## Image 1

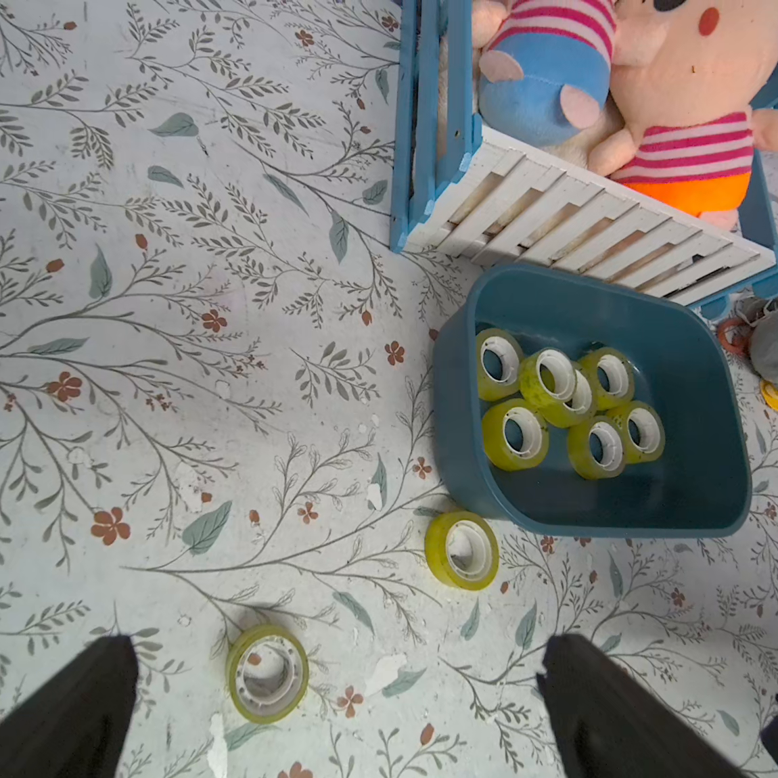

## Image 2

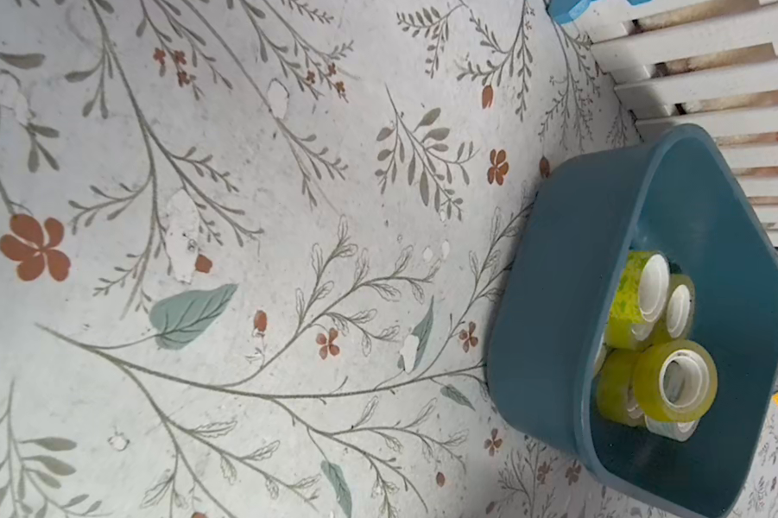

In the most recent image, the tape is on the right.
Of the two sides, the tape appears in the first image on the left.
